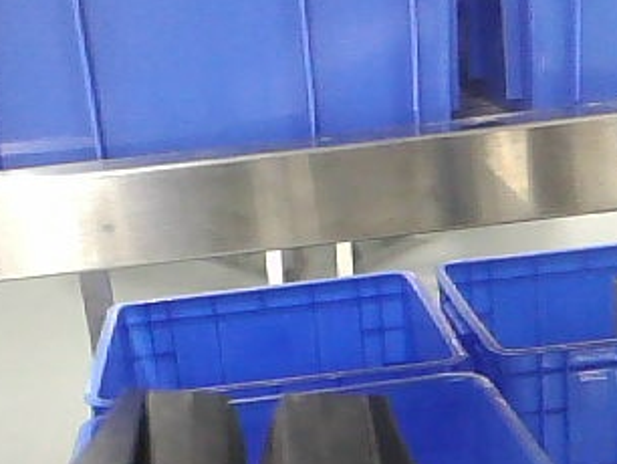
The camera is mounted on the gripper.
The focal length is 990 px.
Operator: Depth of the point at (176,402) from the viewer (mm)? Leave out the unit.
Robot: 113
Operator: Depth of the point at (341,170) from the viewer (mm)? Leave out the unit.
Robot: 589
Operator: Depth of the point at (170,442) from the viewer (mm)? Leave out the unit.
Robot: 106
